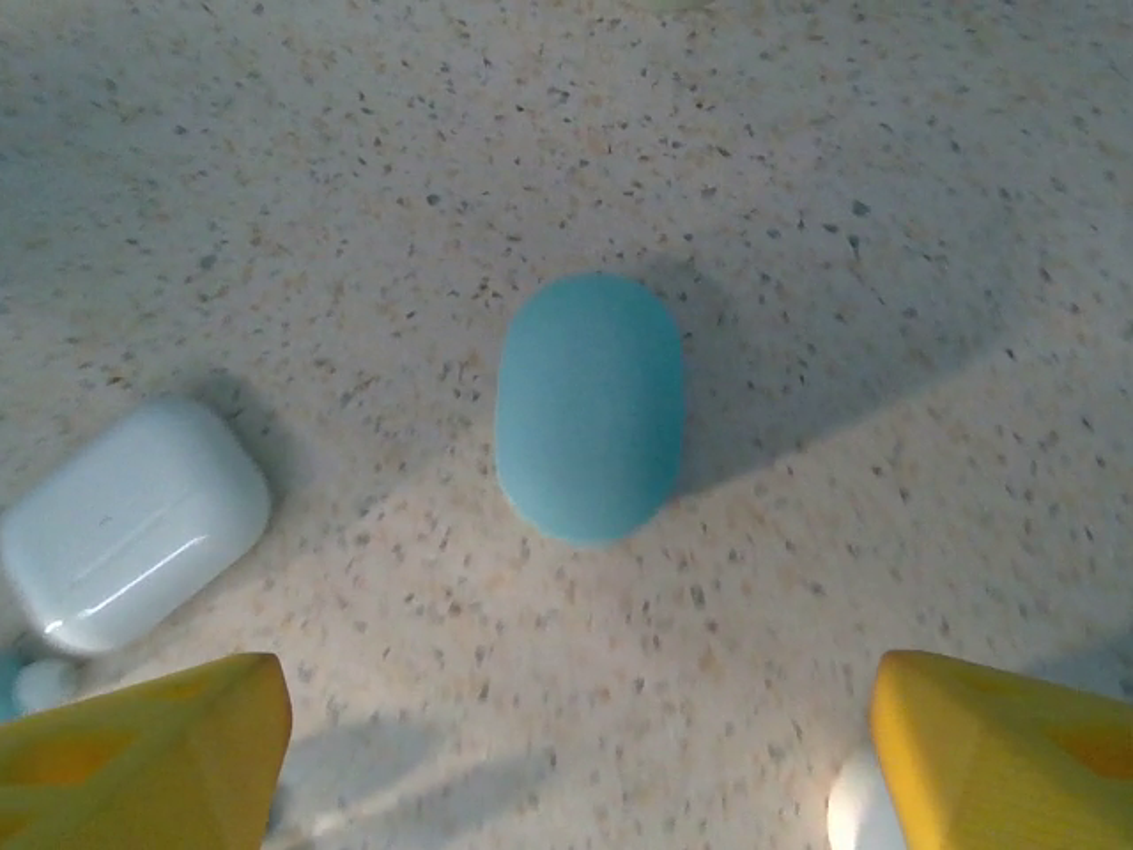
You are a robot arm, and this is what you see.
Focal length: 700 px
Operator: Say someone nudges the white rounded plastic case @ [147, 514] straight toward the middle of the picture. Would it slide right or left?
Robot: right
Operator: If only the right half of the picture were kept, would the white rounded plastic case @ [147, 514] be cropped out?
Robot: yes
